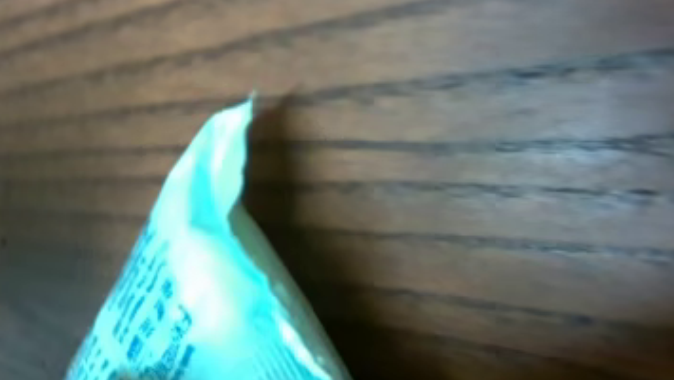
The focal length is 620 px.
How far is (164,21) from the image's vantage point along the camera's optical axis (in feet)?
0.360

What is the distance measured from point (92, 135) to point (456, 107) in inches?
3.00

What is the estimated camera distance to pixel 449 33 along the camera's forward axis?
0.286 ft

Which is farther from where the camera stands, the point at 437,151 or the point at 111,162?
the point at 111,162

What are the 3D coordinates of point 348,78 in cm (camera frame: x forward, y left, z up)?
(9.5, -0.1, 1.7)

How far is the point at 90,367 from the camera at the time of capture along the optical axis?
0.332 ft

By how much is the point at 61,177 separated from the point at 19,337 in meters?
0.050

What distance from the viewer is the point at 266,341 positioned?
79 mm

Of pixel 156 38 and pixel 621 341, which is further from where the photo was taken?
pixel 156 38

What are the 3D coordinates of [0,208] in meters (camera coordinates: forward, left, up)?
(0.144, 0.084, -0.004)

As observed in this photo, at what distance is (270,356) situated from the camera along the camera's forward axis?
0.256ft

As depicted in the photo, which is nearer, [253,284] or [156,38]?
[253,284]

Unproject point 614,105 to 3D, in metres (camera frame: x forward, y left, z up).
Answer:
(0.080, -0.033, 0.010)

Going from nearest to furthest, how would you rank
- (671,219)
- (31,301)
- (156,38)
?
(671,219)
(156,38)
(31,301)

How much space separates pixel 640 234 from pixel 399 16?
0.138ft

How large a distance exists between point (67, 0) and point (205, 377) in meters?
0.084

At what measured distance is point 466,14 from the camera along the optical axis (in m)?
0.086

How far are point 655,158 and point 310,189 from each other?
0.156 ft

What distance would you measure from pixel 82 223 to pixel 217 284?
6.2 cm

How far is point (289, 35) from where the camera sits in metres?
0.098

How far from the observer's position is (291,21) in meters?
0.098

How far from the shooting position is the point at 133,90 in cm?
11.6

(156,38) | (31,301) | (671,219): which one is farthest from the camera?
(31,301)
